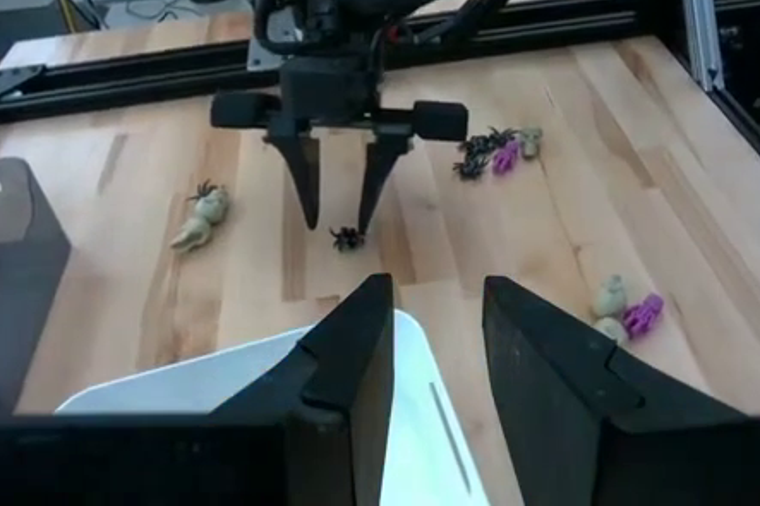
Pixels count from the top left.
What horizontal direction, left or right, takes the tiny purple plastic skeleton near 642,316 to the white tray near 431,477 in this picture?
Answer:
Left.
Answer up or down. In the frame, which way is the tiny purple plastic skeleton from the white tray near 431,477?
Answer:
Up.
